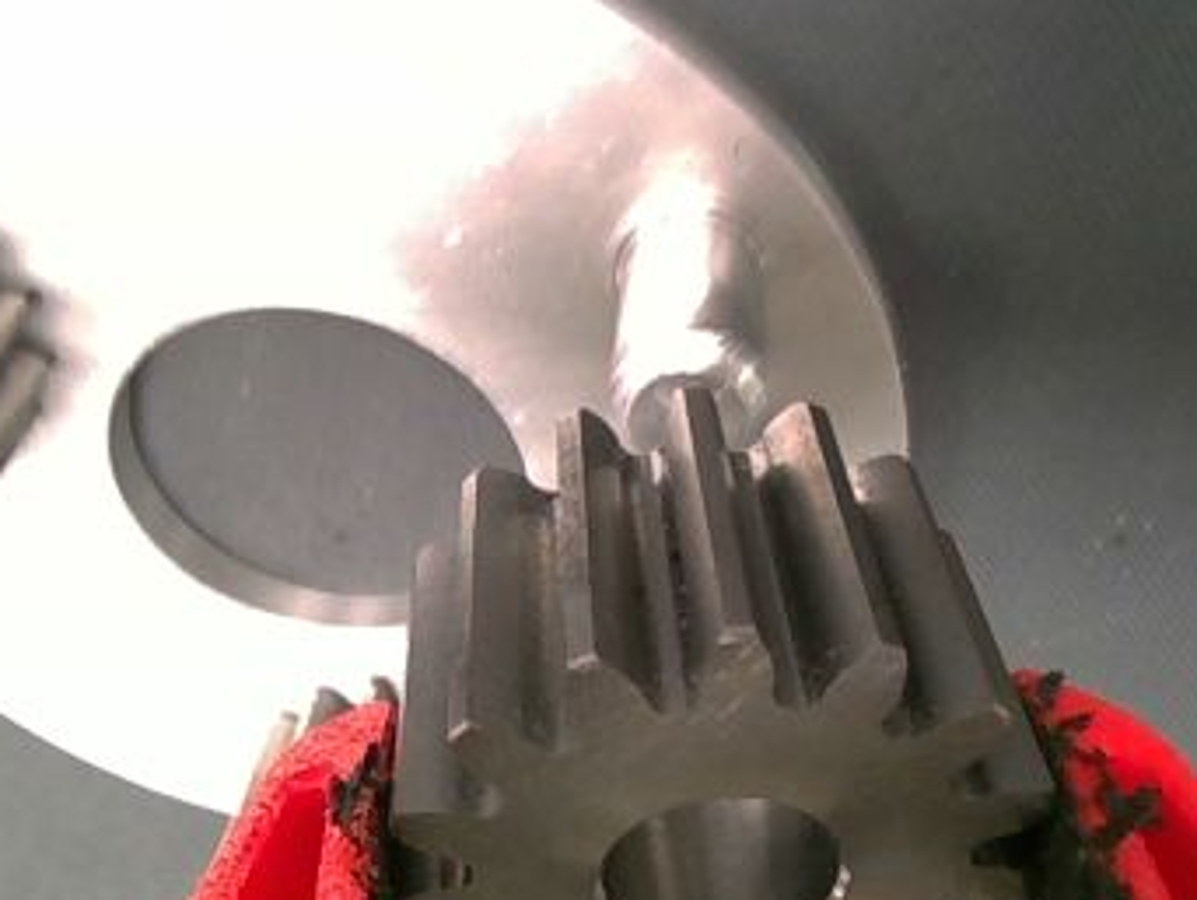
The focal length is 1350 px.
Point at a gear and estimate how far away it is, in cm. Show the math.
Location: (719, 765)
Opposite edges: (405, 730), (1020, 713)
Size in the image = √((1020 − 405)² + (730 − 713)²) = 615 px
True size ≈ 3.7 cm
Distance = focal length × true size ÷ size in the image = 1350 × 3.7 ÷ 615 = 8.1 cm
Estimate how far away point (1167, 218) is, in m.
0.139
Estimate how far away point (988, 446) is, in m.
0.157
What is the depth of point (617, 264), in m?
0.139
